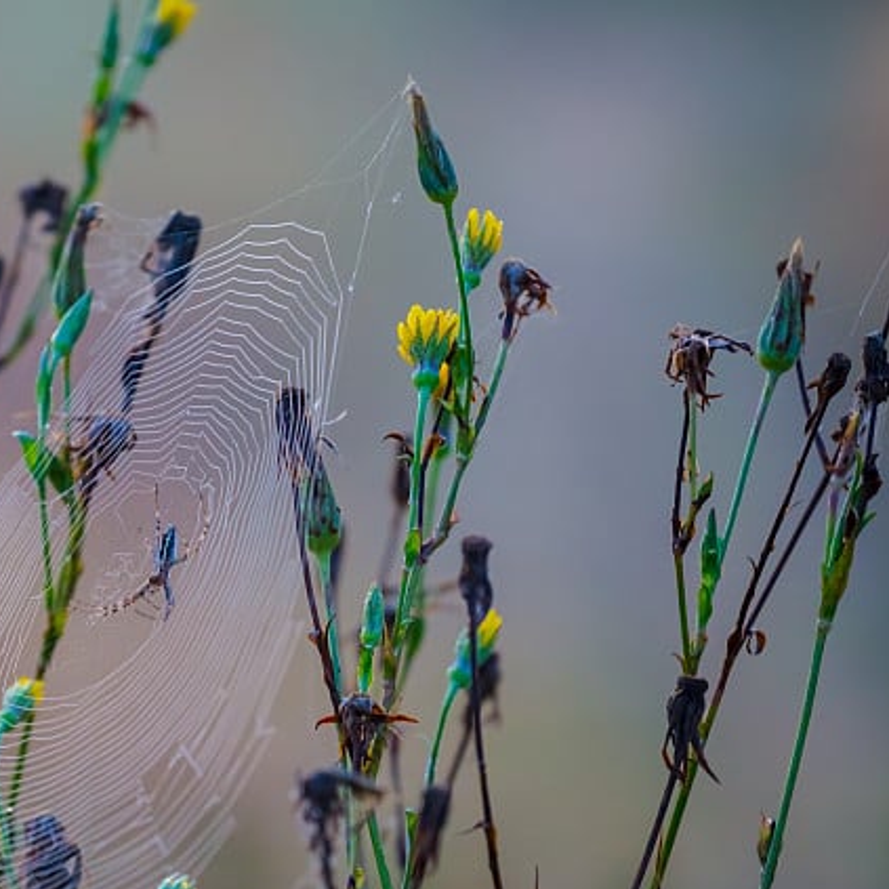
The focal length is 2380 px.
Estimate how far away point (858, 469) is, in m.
0.60
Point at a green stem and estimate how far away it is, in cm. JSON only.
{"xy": [692, 766], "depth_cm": 59.6}
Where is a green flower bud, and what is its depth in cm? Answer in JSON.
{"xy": [787, 316], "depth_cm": 63.2}
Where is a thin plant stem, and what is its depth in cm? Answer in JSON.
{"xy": [768, 862], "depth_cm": 59.9}
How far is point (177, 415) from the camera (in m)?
0.94
